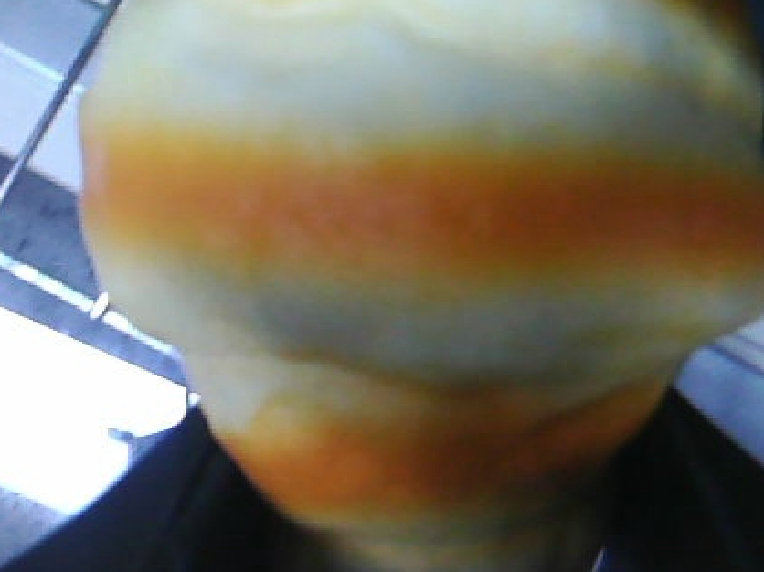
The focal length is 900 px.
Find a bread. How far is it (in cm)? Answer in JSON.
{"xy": [434, 189], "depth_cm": 7.0}
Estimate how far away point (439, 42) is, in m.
0.074
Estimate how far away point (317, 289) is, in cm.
7.1
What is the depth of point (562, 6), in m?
0.074
